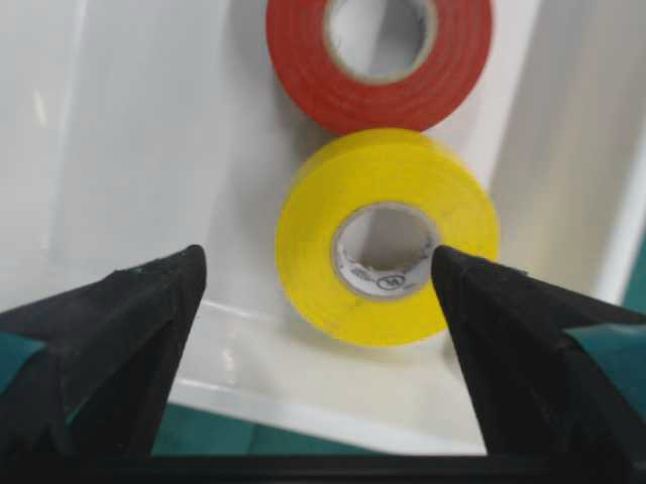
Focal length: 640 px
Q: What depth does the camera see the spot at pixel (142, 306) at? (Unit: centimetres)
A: I'd say 12.1 centimetres.
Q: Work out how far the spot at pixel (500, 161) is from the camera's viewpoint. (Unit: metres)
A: Estimated at 0.236 metres.
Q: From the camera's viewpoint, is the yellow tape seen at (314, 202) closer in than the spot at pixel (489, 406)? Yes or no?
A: No.
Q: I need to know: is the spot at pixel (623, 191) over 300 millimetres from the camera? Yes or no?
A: No.
